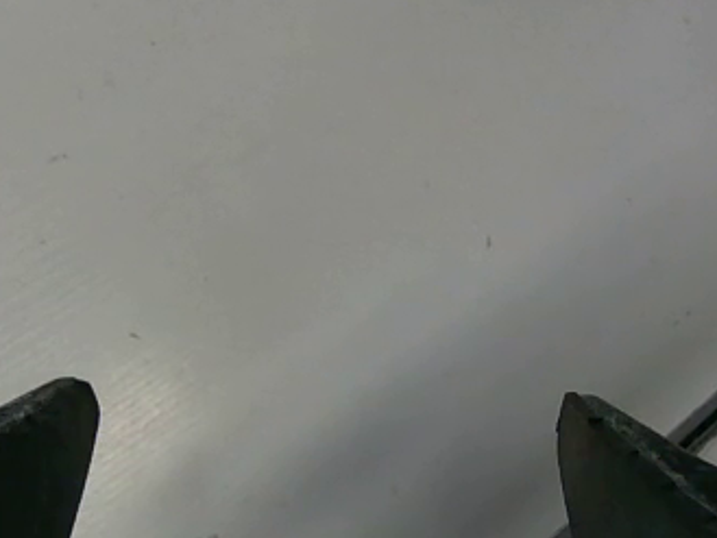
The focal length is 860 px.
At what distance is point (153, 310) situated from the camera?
1.086 feet

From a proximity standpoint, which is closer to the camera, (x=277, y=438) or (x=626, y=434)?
(x=626, y=434)

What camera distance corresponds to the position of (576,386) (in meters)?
0.351

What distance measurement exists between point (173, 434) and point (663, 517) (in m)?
0.251

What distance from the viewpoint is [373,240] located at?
1.152 feet

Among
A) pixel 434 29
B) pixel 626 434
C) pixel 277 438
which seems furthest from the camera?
pixel 434 29

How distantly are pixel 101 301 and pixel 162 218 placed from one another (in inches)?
1.58

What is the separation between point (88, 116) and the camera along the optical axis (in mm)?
343

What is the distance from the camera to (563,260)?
0.363m

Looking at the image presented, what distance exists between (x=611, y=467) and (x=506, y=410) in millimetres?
230

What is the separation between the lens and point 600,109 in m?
0.381

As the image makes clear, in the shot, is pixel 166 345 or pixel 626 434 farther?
pixel 166 345

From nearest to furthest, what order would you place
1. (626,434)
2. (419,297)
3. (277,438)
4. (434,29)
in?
(626,434)
(277,438)
(419,297)
(434,29)

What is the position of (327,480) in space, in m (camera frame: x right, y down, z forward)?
(-0.012, 0.082, 0.328)

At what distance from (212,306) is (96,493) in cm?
8.2

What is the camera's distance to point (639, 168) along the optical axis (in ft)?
1.238

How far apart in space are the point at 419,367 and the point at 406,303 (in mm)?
26

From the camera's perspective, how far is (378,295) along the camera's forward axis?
34.7 cm

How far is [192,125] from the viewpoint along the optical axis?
0.349m

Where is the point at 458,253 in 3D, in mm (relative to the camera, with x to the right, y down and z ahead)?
(41, -6, 356)

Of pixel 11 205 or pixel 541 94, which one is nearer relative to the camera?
pixel 11 205

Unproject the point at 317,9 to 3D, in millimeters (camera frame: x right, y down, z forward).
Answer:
(-18, -110, 369)

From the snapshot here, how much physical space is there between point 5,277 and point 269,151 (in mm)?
114
